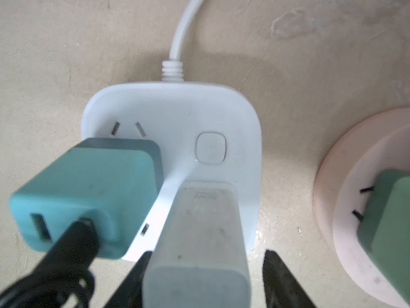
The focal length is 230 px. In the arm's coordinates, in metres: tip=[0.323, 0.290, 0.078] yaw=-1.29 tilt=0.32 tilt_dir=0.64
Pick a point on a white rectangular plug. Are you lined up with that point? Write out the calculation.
White rectangular plug: pixel (195, 291)
Where the gripper would land: (207, 268)
Error right in the image ≈ 0.001 m
Error up in the image ≈ 0.016 m (measured in the arm's xy plane; from this camera angle, the point appears below the landing spot)
Image right, in the arm's axes = (cos(yaw), sin(yaw)) = (cos(-1.29), sin(-1.29)) = (0.277, -0.961)
Image up, in the arm's axes = (-sin(yaw), cos(yaw)) = (0.961, 0.277)
Move = error right × image right + error up × image up = 0.001 × (0.277, -0.961) + 0.016 × (0.961, 0.277) = (0.016, 0.003) m
New position = tip + move = (0.323, 0.290) + (0.016, 0.003) = (0.339, 0.293) m
Distance to move = √(0.016² + 0.003²) = 0.016 m
Lined up (within 0.02 m)? 0.016 < 0.02, so yes
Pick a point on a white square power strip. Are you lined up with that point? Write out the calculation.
White square power strip: pixel (170, 107)
Where the gripper would land: (207, 268)
Error right in the image ≈ -0.022 m
Error up in the image ≈ 0.061 m
Image right, in the arm's axes = (cos(yaw), sin(yaw)) = (cos(-1.29), sin(-1.29)) = (0.277, -0.961)
Image up, in the arm's axes = (-sin(yaw), cos(yaw)) = (0.961, 0.277)
Move = error right × image right + error up × image up = -0.022 × (0.277, -0.961) + 0.061 × (0.961, 0.277) = (0.053, 0.038) m
New position = tip + move = (0.323, 0.290) + (0.053, 0.038) = (0.376, 0.328) m
Distance to move = √(0.053² + 0.038²) = 0.065 m
Lined up (within 0.02 m)? 0.065 ≥ 0.02, so no
